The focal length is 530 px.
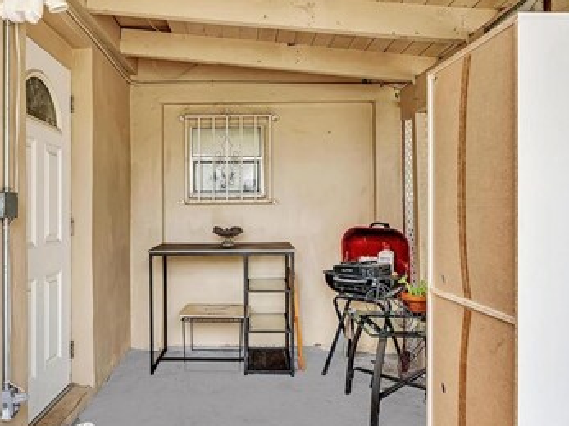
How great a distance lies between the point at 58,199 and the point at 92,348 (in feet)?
3.47

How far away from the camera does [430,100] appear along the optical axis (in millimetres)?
2190

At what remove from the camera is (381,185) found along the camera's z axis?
495 cm

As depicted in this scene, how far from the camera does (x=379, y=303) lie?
11.4 feet

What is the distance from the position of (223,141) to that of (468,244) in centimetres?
341

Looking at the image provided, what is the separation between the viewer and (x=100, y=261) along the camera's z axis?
376 cm

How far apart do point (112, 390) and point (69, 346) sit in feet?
1.53

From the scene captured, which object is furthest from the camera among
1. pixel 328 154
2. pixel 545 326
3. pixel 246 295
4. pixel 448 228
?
pixel 328 154

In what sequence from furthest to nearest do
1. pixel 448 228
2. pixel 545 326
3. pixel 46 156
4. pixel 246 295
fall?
1. pixel 246 295
2. pixel 46 156
3. pixel 448 228
4. pixel 545 326

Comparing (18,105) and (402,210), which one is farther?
(402,210)

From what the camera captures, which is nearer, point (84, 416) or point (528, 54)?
point (528, 54)

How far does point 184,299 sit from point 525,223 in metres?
3.81

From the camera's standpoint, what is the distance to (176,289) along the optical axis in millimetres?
4882

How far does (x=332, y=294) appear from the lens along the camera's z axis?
497cm

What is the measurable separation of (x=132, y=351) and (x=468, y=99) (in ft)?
12.5

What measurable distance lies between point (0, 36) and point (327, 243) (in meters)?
3.40

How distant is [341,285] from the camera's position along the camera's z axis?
11.9ft

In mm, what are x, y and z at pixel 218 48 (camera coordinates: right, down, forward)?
(-522, -1270, 4200)

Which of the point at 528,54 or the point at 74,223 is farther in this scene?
the point at 74,223

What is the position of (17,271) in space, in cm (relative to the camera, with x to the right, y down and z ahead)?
(-117, 26, 223)

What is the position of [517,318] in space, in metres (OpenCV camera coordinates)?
(0.63, 0.29, 1.52)

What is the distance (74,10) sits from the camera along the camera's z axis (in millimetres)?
3031

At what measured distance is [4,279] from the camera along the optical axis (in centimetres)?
208
